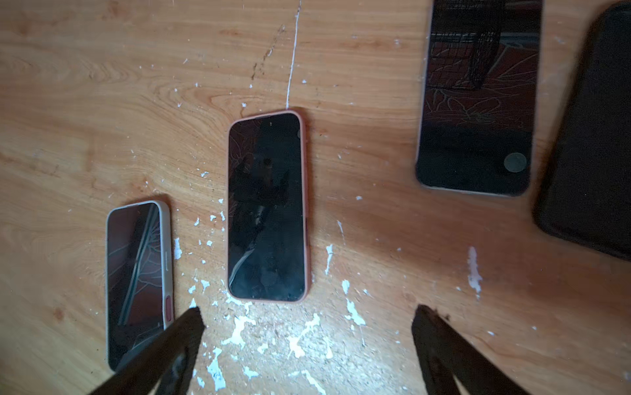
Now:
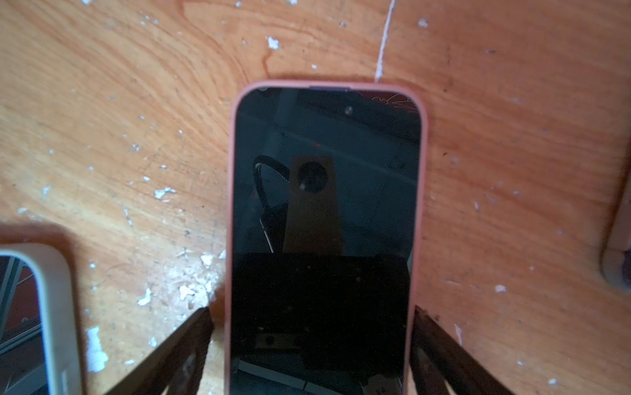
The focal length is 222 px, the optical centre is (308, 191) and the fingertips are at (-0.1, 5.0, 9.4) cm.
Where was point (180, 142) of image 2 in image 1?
[210, 151]
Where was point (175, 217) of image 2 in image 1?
[208, 184]
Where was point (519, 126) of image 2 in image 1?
[355, 115]
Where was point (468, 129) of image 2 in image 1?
[330, 121]
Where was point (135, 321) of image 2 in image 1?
[193, 233]
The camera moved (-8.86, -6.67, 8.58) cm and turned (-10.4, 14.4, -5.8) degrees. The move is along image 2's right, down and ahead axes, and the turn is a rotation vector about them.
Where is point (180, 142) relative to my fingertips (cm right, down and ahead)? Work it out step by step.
Match in image 1: (210, 151)
Lens distortion: small
Corrected for the turn = (210, 151) rotated by (10.4, -14.4, 5.8) degrees = (132, 81)
Parallax in y = 81 - 142 = -61 px
Pixels from centre = 81 - 191 = -110 px
Depth = (focal length * move down - pixels from centre * move ahead) / parallax = (222 * (-6.67) - (-110) * 8.58) / (-61) = (-1480.74 - (-943.8)) / (-61) = -536.94 / (-61) = 8.8 cm
Right of the camera = (x - centre x) * depth / focal length = (180 - 308) * 8.8 / 222 = -5.1 cm
Down from the camera = (y - centre y) * depth / focal length = (142 - 191) * 8.8 / 222 = -1.9 cm
Offset = (right, down, depth) - fingertips = (-5.1, -1.9, 8.8) - (-0.1, 5.0, 9.4) = (-5.0, -6.9, -0.6) cm
Between the fingers? no
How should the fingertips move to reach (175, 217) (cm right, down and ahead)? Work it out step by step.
Match in image 1: (208, 184)
Lens distortion: small
Corrected for the turn = (208, 184) rotated by (10.4, -14.4, 5.8) degrees = (130, 123)
Parallax in y = 123 - 217 = -94 px
Pixels from centre = 123 - 191 = -68 px
Depth = (focal length * move down - pixels from centre * move ahead) / parallax = (222 * (-6.67) - (-68) * 8.58) / (-94) = (-1480.74 - (-583.44)) / (-94) = -897.3 / (-94) = 9.5 cm
Right of the camera = (x - centre x) * depth / focal length = (175 - 308) * 9.5 / 222 = -5.7 cm
Down from the camera = (y - centre y) * depth / focal length = (217 - 191) * 9.5 / 222 = 1.1 cm
Offset = (right, down, depth) - fingertips = (-5.7, 1.1, 9.5) - (-0.1, 5.0, 9.4) = (-5.6, -3.9, 0.1) cm
Between the fingers? no
